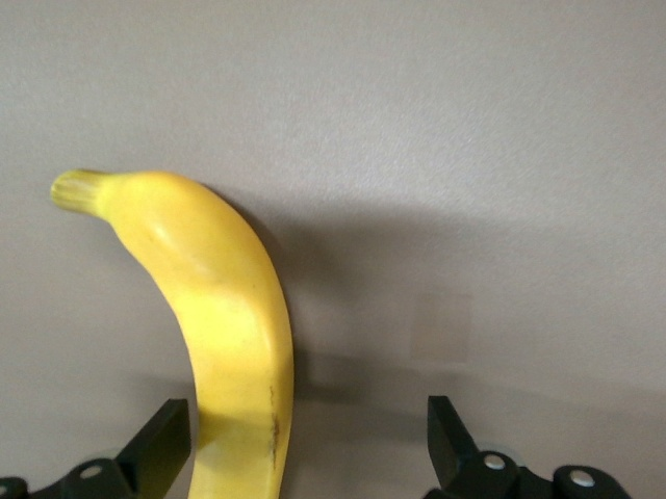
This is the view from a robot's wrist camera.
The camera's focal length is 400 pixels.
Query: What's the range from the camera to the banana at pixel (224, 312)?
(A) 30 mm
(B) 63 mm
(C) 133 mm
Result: C
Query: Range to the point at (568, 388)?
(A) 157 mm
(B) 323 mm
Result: A
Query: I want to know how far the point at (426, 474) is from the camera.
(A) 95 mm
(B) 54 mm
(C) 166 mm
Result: C
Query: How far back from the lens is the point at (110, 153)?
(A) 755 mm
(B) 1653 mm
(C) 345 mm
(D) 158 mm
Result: D
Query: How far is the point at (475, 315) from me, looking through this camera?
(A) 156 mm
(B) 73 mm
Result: A
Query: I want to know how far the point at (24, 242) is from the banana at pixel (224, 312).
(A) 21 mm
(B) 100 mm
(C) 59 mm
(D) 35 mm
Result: B
